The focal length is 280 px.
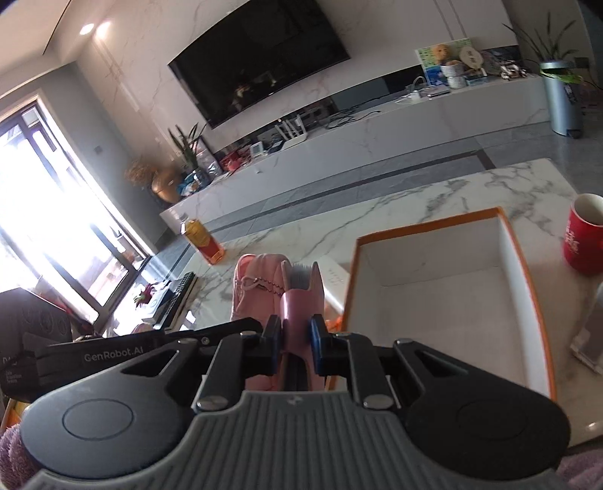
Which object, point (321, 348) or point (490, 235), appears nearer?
point (321, 348)

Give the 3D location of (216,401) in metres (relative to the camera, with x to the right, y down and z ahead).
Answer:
(-0.020, 0.034, 0.055)

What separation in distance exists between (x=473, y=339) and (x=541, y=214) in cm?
28.1

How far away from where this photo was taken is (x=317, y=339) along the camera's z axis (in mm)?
97

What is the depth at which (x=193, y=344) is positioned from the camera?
0.08 metres

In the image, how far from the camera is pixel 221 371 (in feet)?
0.22

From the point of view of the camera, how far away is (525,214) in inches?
15.12

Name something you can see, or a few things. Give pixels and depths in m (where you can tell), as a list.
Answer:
- orange box [445, 287]: 0.379 m
- marble tabletop [415, 200]

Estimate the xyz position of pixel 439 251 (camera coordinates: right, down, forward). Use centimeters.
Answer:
(18.8, -0.4, 36.0)

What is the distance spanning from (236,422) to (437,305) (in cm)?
37.8

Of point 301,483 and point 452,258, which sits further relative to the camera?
point 452,258

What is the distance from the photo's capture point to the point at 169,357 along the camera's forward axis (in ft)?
0.24

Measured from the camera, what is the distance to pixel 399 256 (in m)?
0.39

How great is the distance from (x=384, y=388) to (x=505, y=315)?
1.118 ft

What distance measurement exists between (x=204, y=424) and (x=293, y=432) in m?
0.02

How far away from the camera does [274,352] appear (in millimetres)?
87

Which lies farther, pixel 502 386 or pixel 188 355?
pixel 188 355

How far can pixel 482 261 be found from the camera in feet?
1.15
